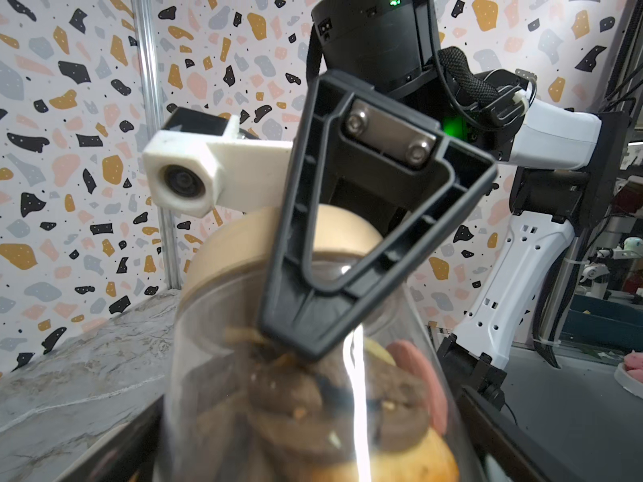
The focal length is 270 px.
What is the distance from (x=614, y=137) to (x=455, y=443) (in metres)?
0.416

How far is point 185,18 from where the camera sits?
67.8 cm

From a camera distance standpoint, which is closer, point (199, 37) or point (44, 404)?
point (44, 404)

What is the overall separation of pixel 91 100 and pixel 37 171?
7.19 inches

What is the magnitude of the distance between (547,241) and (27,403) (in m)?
0.792

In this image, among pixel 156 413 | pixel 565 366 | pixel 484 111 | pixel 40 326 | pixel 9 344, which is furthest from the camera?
pixel 565 366

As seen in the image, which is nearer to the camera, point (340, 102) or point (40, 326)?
point (340, 102)

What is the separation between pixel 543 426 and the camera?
432 mm

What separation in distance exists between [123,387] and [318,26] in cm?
57.0

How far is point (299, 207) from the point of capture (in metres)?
0.068

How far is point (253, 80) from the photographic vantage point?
679mm

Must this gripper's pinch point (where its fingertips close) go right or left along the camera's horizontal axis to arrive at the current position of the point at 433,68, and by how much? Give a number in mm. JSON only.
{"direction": "right", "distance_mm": 65}

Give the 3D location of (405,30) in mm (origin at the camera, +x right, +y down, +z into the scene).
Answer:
(43, -102, 144)

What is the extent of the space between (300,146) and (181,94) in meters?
0.817

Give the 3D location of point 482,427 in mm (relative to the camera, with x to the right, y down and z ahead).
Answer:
(46, 50, 75)

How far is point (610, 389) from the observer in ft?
1.704

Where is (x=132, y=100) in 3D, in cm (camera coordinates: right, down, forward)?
(-47.0, -32.5, 67.9)

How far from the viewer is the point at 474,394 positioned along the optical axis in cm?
8.5

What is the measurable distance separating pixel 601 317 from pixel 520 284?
1.679ft

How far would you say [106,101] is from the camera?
0.624 m

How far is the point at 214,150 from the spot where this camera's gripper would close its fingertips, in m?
0.111

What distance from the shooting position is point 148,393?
444mm

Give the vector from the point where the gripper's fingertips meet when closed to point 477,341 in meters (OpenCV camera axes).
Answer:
(0.206, 0.071, 0.260)

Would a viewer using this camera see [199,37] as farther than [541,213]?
Yes

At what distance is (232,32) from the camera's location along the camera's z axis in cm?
66.5

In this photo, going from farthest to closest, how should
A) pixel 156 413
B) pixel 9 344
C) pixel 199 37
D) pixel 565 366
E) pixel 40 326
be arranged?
1. pixel 199 37
2. pixel 565 366
3. pixel 40 326
4. pixel 9 344
5. pixel 156 413

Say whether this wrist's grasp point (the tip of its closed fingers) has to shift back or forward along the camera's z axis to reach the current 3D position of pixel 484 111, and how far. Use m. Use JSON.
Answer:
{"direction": "forward", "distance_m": 0.092}
